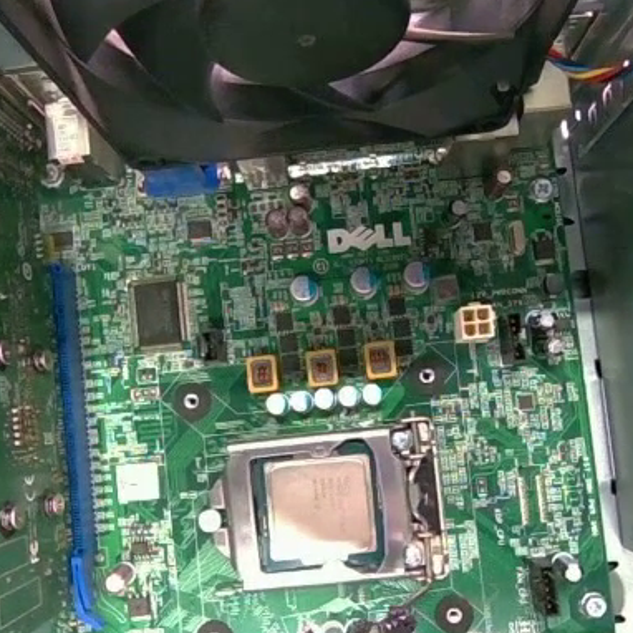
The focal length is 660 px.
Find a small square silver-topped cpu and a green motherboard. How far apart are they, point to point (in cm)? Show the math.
Small square silver-topped cpu: pixel (320, 497), depth ≈ 20.2 cm
Green motherboard: pixel (246, 333), depth ≈ 21.0 cm
Difference in the image plane ≈ 5.6 cm
Depth difference = 21.0 - 20.2 = 0.8 cm
Straight-line distance = √(difference in the image plane² + depth difference²) = √(5.6² + 0.8²) = 5.7 cm
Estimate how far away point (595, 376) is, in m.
0.22
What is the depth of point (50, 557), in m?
0.18
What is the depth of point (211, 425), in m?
0.21
